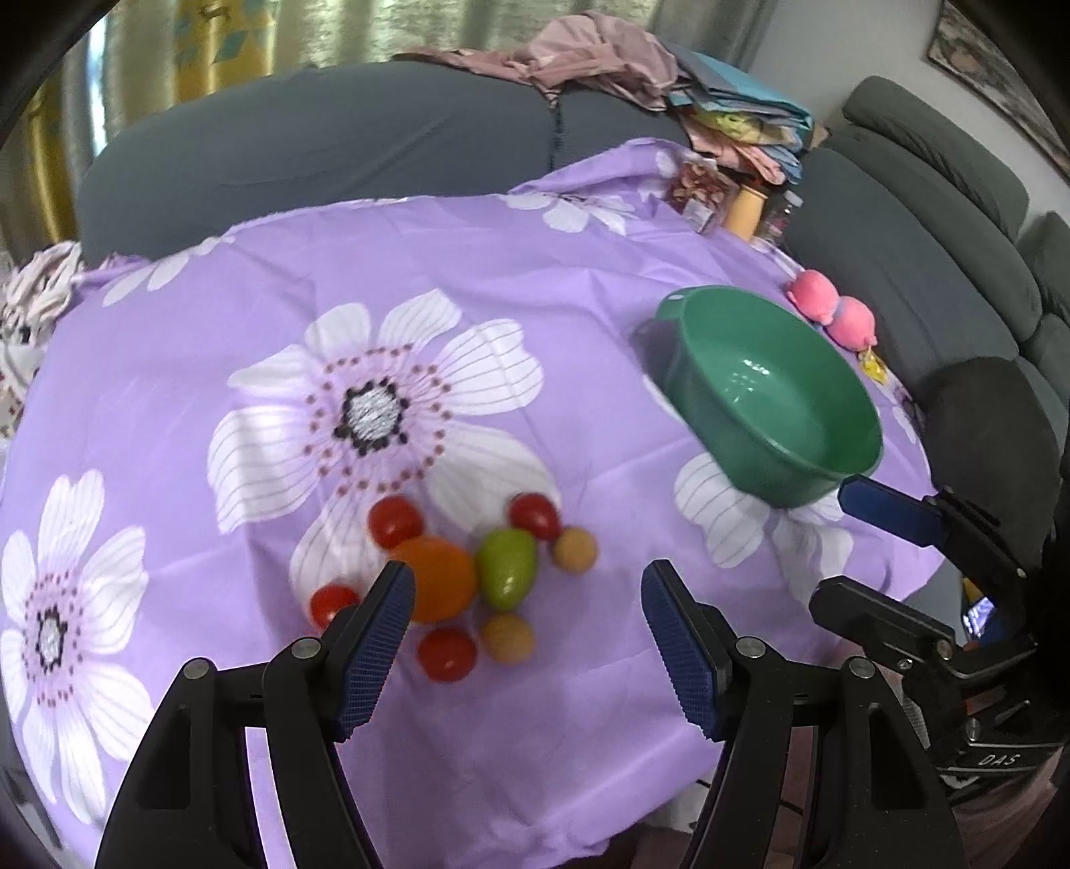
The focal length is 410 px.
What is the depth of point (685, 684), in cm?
7.7
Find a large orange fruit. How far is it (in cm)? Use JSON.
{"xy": [435, 578], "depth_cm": 17.8}
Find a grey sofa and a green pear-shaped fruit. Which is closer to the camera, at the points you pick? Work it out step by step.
Grey sofa: pixel (334, 148), depth: about 38.5 cm
Green pear-shaped fruit: pixel (507, 567), depth: about 19.5 cm
Depths: 19.5 < 38.5
Closer: green pear-shaped fruit
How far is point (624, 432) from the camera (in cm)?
26.7
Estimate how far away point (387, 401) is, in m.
0.247
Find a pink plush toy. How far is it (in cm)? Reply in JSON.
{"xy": [828, 306], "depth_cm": 50.6}
